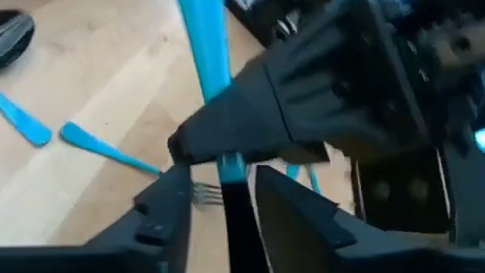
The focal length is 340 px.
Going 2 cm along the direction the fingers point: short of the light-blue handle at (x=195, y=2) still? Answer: no
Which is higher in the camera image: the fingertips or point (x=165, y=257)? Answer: the fingertips
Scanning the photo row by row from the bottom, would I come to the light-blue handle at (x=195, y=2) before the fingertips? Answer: no
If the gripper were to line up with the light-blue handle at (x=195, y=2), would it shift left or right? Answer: left
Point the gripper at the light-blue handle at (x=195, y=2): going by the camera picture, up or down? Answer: up
